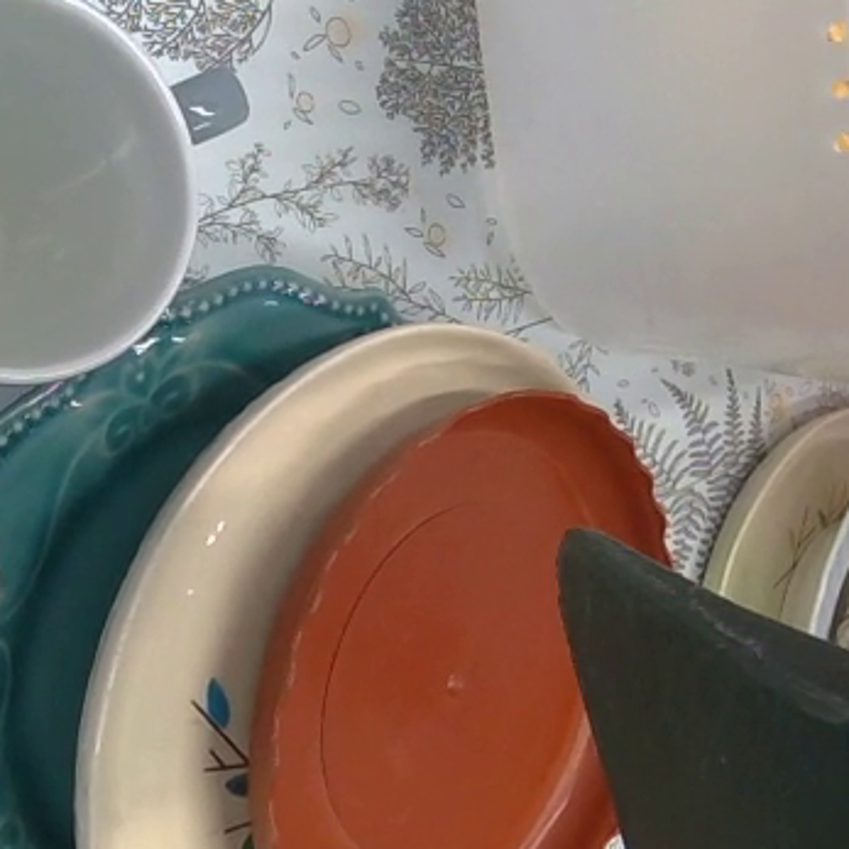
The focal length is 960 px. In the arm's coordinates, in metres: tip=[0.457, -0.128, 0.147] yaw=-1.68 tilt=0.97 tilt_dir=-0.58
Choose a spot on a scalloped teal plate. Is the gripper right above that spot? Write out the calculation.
Scalloped teal plate: pixel (72, 470)
Where the gripper would land: (79, 494)
Gap right in the picture ≈ -0.003 m
Gap up in the picture ≈ 0.006 m
Picture right, in the arm's axes = (cos(yaw), sin(yaw)) = (cos(-1.68), sin(-1.68)) = (-0.109, -0.994)
Picture up, in the arm's axes = (-sin(yaw), cos(yaw)) = (0.994, -0.109)
Move = gap right * picture right + gap up * picture up = -0.003 * (-0.109, -0.994) + 0.006 * (0.994, -0.109) = (0.006, 0.002) m
Goal = tip + move = (0.457, -0.128) + (0.006, 0.002) = (0.463, -0.126) m
Length of the move = sqrt(0.006^2 + 0.002^2) = 0.006 m
Lined up (within 0.02 m)? 0.006 < 0.02, so yes
